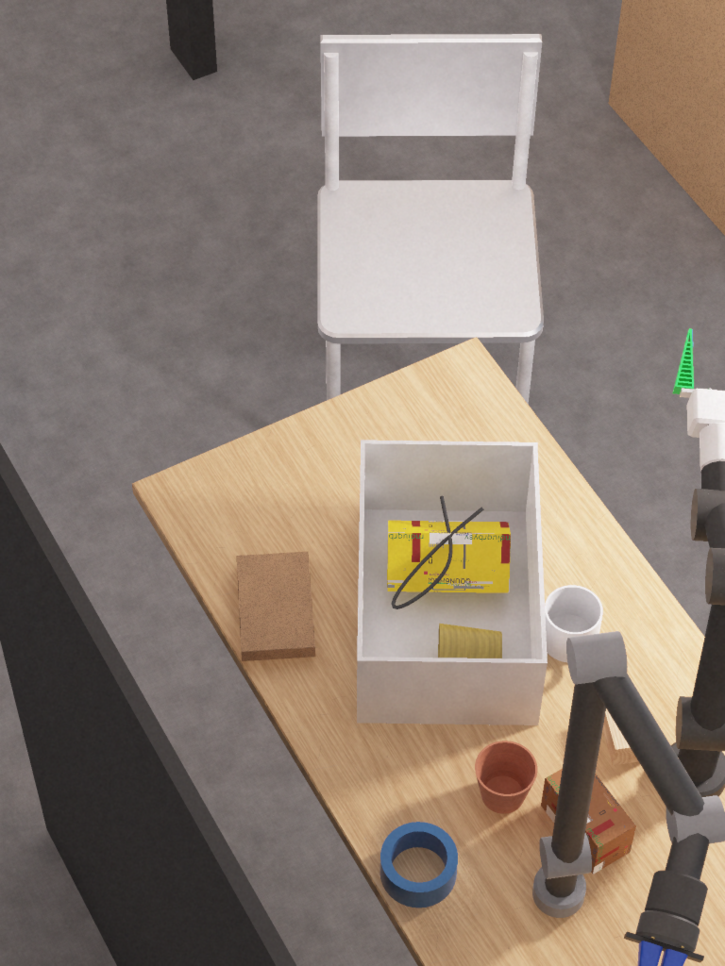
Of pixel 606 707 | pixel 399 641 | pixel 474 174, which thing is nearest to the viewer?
pixel 606 707

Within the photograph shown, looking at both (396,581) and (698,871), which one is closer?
(698,871)

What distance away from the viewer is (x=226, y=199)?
495.8 cm

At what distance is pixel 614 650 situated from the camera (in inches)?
94.79

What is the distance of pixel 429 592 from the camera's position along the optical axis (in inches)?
125.36

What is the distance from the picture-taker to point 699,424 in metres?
2.913

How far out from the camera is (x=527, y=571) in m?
3.208

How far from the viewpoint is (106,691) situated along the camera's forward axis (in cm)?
265.3

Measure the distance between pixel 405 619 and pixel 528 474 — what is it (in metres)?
0.285

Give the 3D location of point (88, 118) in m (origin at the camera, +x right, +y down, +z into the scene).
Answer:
(-0.657, -0.874, 5.113)

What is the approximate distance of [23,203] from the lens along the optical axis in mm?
4947

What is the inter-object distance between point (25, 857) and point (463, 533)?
1304mm

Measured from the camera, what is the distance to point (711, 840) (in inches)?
97.68

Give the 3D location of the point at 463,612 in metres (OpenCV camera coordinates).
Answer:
(0.149, 0.192, 3.164)

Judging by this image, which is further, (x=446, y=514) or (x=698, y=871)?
(x=446, y=514)

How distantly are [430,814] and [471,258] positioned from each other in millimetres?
1562

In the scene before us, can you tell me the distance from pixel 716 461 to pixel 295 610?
26.30 inches
